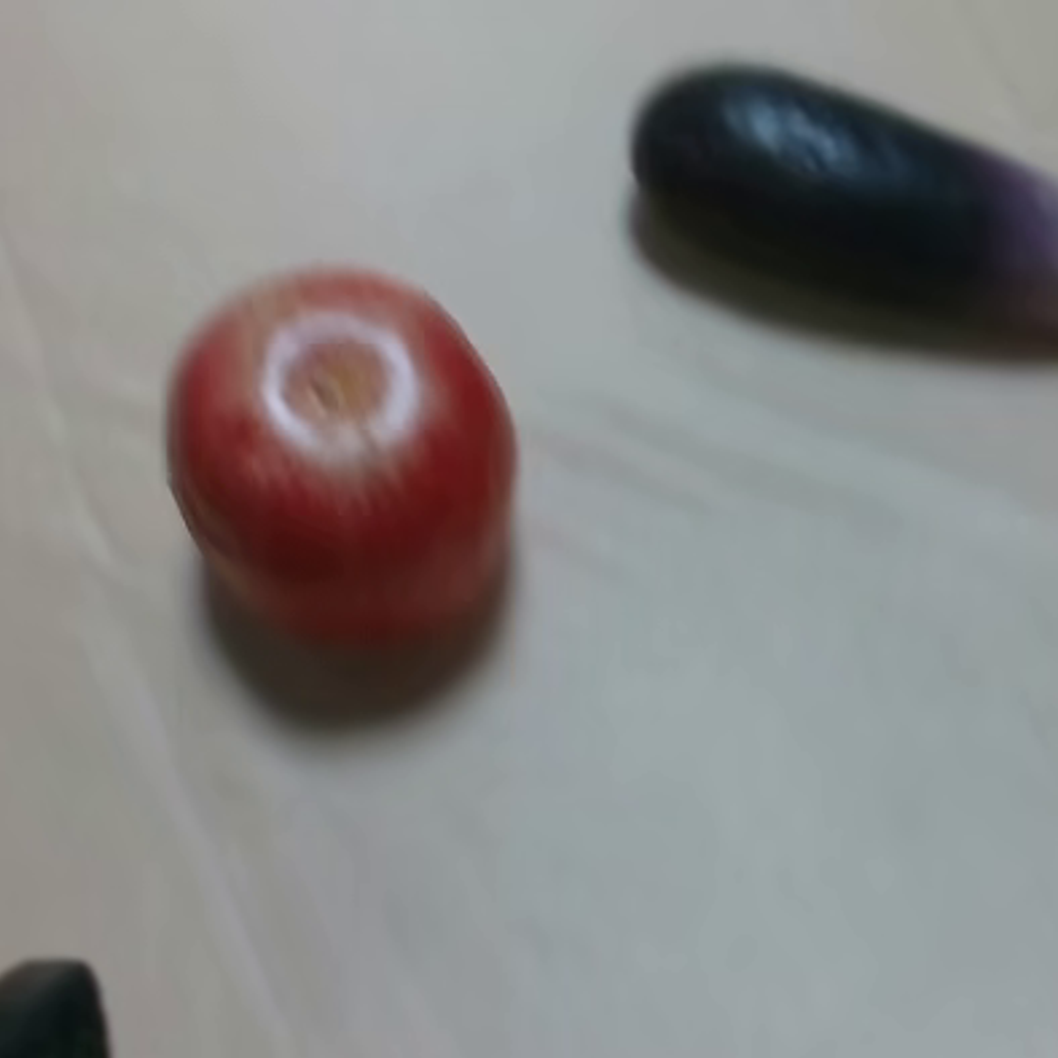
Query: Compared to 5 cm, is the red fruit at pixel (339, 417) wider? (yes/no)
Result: Yes.
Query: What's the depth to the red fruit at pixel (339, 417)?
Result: 32.4 cm.
